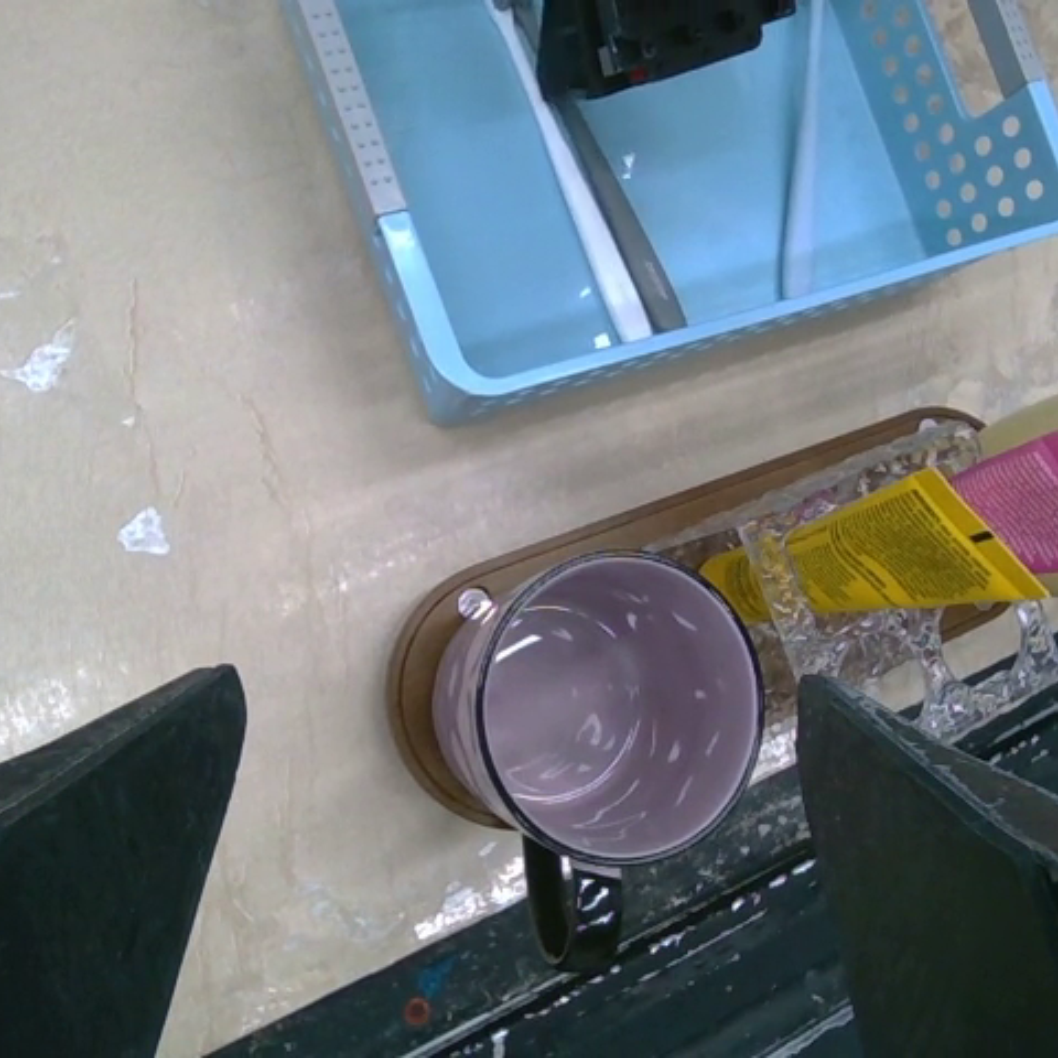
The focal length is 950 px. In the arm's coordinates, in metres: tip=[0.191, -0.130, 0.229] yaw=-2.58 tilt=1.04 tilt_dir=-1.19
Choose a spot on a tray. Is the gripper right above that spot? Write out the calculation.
Tray: pixel (638, 527)
Where the gripper would land: (361, 692)
Offset right in the picture ~ 0.102 m
Offset up in the picture ~ 0.066 m
Picture right, in the arm's axes = (cos(yaw), sin(yaw)) = (cos(-2.58), sin(-2.58)) = (-0.846, -0.533)
Picture up, in the arm's axes = (-sin(yaw), cos(yaw)) = (0.533, -0.846)
Move = offset right * picture right + offset up * picture up = 0.102 * (-0.846, -0.533) + 0.066 * (0.533, -0.846) = (-0.051, -0.110) m
New position = tip + move = (0.191, -0.130) + (-0.051, -0.110) = (0.140, -0.240) m
Length of the move = sqrt((-0.051)**2 + (-0.110)**2) = 0.121 m
Lined up (within 0.02 m)? 0.121 >= 0.02, so no
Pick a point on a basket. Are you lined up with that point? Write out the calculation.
Basket: pixel (951, 186)
Where the gripper would land: (361, 692)
Offset right in the picture ~ 0.259 m
Offset up in the picture ~ 0.237 m
Picture right, in the arm's axes = (cos(yaw), sin(yaw)) = (cos(-2.58), sin(-2.58)) = (-0.846, -0.533)
Picture up, in the arm's axes = (-sin(yaw), cos(yaw)) = (0.533, -0.846)
Move = offset right * picture right + offset up * picture up = 0.259 * (-0.846, -0.533) + 0.237 * (0.533, -0.846) = (-0.093, -0.339) m
New position = tip + move = (0.191, -0.130) + (-0.093, -0.339) = (0.098, -0.469) m
Length of the move = sqrt((-0.093)**2 + (-0.339)**2) = 0.352 m
Lined up (within 0.02 m)? 0.352 >= 0.02, so no
